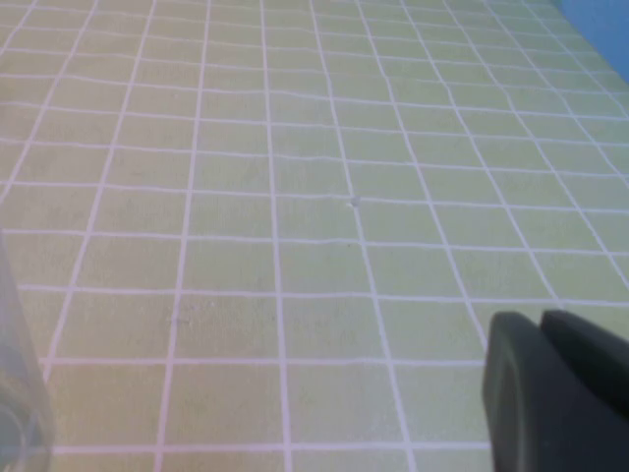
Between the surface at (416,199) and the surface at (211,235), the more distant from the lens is the surface at (416,199).
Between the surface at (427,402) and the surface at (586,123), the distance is 33 cm.
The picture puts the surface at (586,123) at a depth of 49 cm.
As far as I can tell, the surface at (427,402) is 27 cm from the camera.
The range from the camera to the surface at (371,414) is 26 cm.
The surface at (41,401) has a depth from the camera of 24 cm.
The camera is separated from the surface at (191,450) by 24 cm.
